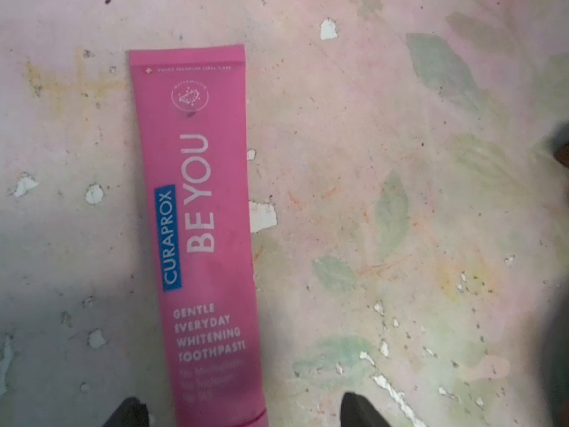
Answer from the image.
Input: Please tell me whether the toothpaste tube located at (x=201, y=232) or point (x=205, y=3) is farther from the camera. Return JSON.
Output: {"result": "point (x=205, y=3)"}
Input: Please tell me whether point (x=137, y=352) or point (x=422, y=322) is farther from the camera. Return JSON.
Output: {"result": "point (x=422, y=322)"}
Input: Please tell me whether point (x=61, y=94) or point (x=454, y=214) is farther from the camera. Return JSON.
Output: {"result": "point (x=454, y=214)"}
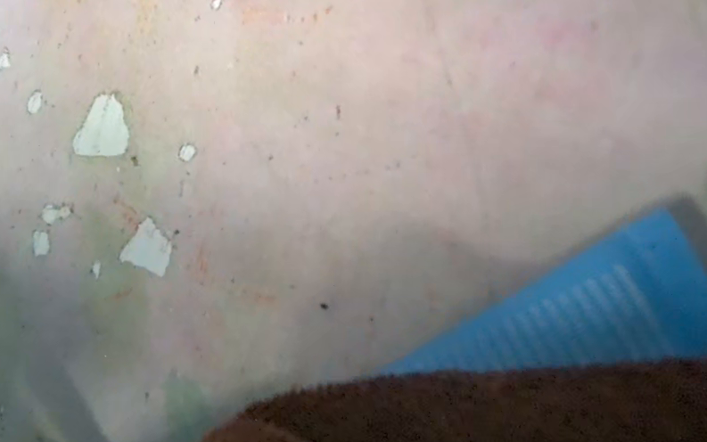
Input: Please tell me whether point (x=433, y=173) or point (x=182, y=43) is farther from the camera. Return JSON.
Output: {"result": "point (x=182, y=43)"}
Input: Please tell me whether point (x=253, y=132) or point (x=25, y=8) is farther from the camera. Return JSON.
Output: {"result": "point (x=25, y=8)"}
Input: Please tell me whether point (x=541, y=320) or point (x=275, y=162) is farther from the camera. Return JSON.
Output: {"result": "point (x=275, y=162)"}
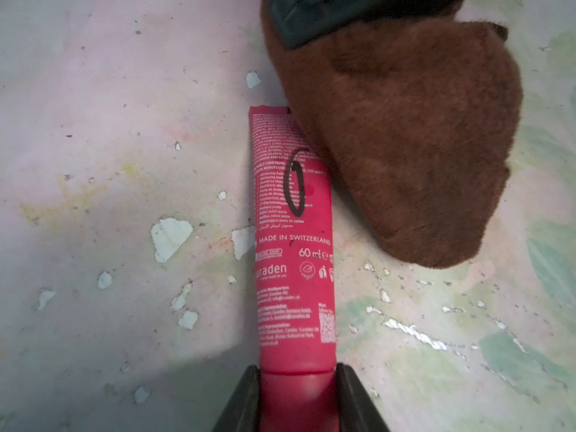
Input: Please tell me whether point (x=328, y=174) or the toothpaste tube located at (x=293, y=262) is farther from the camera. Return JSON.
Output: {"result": "point (x=328, y=174)"}
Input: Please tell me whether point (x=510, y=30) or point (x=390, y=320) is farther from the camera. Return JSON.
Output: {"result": "point (x=510, y=30)"}
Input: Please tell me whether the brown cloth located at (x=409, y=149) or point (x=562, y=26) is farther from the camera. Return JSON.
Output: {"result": "point (x=562, y=26)"}
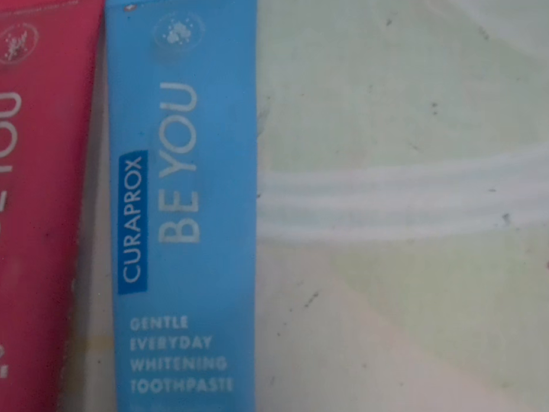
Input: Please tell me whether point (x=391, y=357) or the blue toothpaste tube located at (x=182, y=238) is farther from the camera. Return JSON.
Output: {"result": "point (x=391, y=357)"}
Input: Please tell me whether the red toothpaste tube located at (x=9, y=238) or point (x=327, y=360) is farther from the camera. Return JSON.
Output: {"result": "point (x=327, y=360)"}
